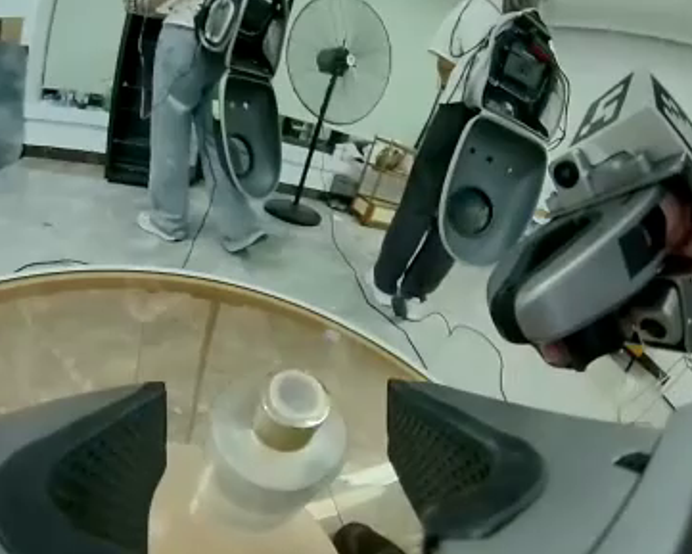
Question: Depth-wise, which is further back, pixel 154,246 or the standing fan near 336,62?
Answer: The standing fan near 336,62

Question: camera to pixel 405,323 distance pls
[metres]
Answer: Approx. 1.389 metres

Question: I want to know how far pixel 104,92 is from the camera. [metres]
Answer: Approx. 1.430 metres

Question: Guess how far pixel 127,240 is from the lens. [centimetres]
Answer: Approx. 102.9 centimetres

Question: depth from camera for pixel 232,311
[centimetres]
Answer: Approx. 30.9 centimetres

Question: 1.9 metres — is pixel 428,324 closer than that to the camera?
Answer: Yes

